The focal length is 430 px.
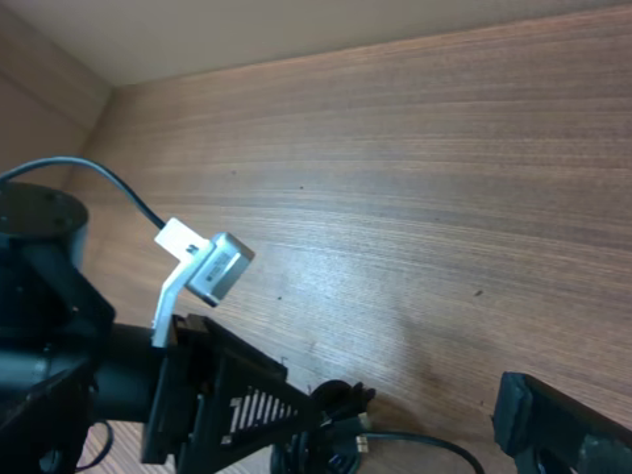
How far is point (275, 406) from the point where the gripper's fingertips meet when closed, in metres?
0.169

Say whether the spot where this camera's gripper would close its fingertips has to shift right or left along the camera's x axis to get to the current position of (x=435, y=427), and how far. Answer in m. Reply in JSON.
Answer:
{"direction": "right", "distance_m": 0.097}

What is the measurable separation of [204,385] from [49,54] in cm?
87.9

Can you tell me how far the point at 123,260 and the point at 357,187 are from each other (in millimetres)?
402

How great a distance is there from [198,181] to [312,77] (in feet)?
0.731

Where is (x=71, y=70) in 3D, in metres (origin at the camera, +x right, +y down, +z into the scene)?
(-0.505, -0.344, 0.856)

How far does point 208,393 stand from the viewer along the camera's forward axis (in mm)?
221

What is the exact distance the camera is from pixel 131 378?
221 mm

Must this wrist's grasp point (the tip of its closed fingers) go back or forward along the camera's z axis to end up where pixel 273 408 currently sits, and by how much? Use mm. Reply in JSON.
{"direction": "forward", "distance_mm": 153}

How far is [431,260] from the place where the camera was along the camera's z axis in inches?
15.44

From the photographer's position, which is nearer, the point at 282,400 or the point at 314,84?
the point at 282,400

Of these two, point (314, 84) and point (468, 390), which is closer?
point (468, 390)

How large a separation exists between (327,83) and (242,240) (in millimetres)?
233

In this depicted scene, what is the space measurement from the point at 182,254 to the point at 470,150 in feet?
0.960

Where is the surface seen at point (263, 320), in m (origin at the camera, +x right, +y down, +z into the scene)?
(-0.057, 0.091, 0.465)

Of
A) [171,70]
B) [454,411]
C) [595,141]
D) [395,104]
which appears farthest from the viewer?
[171,70]

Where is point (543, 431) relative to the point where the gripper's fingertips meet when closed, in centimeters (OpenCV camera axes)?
(4.7, 0.3, -1.2)

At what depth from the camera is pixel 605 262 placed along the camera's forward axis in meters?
0.320

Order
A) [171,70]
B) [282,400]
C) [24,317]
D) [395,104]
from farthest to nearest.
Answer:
[171,70]
[395,104]
[282,400]
[24,317]

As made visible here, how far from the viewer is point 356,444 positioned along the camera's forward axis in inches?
12.13

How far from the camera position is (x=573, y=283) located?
326 mm

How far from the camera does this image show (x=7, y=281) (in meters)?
0.189

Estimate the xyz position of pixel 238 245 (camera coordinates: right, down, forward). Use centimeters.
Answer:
(-4.6, 0.5, 25.5)

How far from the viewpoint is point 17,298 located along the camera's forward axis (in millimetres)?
194

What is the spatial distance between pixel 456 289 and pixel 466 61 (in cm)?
24.9

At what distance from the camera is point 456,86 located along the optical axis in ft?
1.478
